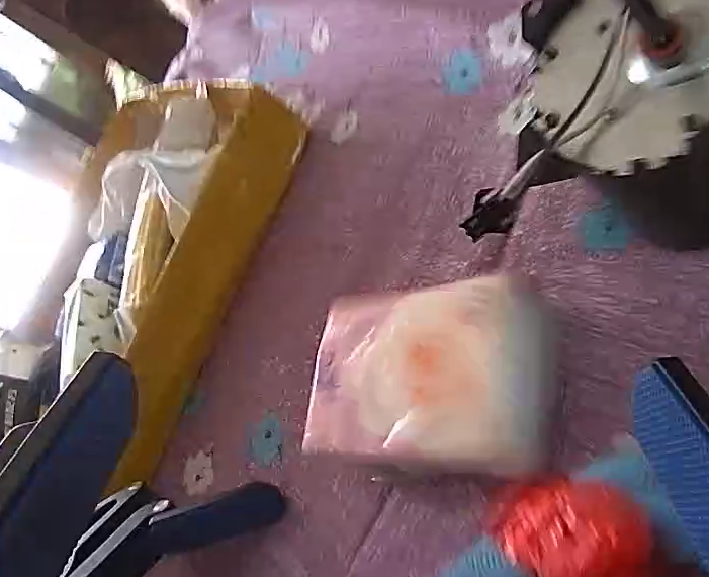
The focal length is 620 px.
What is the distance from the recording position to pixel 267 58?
38.7cm

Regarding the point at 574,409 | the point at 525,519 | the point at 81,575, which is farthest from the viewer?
the point at 81,575

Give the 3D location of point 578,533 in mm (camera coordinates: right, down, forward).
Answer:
(47, 55, 121)

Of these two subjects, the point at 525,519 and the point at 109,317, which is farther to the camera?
the point at 109,317

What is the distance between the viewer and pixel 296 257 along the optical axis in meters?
0.285

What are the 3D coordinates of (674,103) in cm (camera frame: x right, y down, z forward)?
(6.7, -3.7, 11.4)

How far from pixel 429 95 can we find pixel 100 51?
81.1 centimetres

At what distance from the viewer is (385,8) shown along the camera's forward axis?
304 millimetres

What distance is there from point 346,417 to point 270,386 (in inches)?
3.13

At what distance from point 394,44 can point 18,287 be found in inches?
133.11

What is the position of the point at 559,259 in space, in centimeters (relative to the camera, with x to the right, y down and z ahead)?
(6.3, -0.8, 18.5)

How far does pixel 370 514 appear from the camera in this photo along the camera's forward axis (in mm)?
201

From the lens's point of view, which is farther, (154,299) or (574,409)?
(154,299)

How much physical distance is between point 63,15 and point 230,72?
62.4 centimetres

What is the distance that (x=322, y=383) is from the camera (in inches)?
8.05

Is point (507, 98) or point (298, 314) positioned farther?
point (298, 314)

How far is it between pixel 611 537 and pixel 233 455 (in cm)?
18.4

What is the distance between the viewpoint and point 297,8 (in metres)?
0.369

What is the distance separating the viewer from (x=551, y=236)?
190mm

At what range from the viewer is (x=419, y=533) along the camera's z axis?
18.5 centimetres

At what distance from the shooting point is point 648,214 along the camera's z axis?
13.9 cm

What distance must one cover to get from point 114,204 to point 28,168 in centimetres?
300.7

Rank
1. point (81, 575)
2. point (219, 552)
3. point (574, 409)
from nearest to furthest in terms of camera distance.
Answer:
point (574, 409) < point (81, 575) < point (219, 552)
